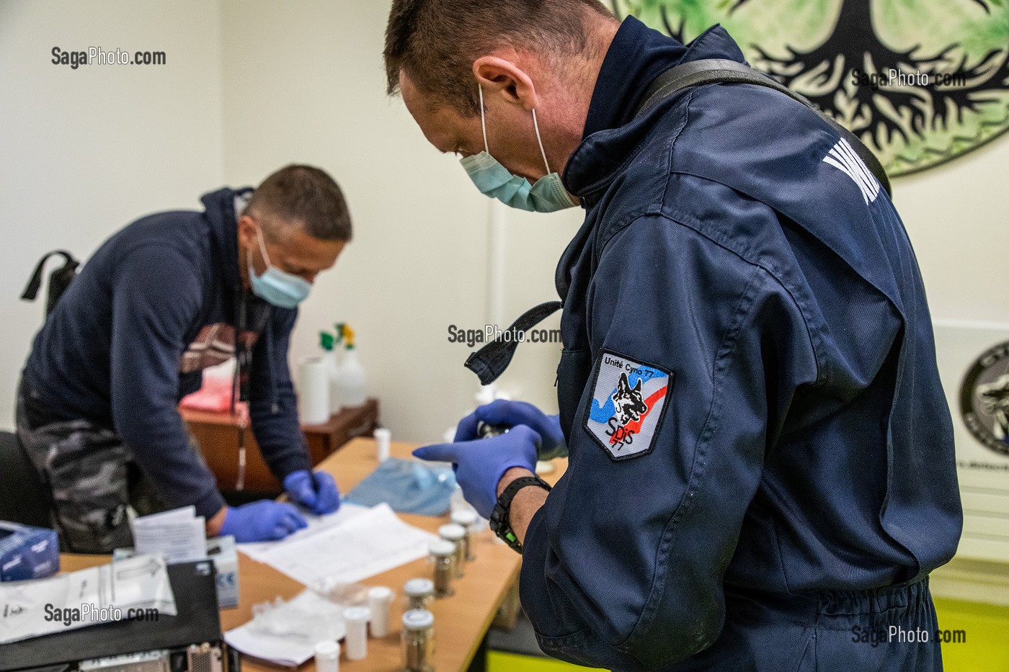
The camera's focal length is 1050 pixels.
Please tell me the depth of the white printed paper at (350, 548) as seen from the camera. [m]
1.72
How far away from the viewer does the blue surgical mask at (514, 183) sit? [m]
1.23
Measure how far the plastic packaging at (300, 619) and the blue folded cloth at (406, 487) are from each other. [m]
0.53
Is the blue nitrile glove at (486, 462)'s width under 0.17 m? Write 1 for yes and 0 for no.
1
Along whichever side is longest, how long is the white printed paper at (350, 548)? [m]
0.29
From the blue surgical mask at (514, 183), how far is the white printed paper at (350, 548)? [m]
0.76
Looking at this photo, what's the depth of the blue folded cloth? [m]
1.98
